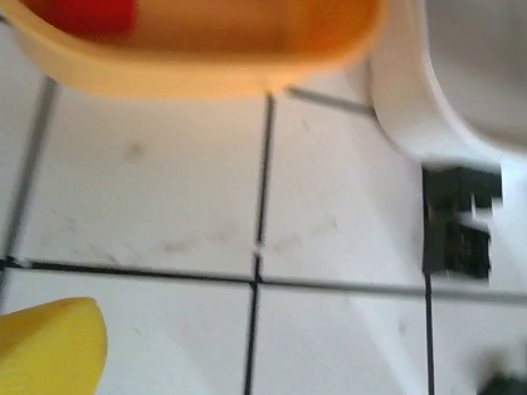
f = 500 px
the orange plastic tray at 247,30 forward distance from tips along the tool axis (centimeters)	19.3
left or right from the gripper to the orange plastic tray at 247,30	left
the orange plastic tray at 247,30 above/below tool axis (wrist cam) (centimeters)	up by 0.8
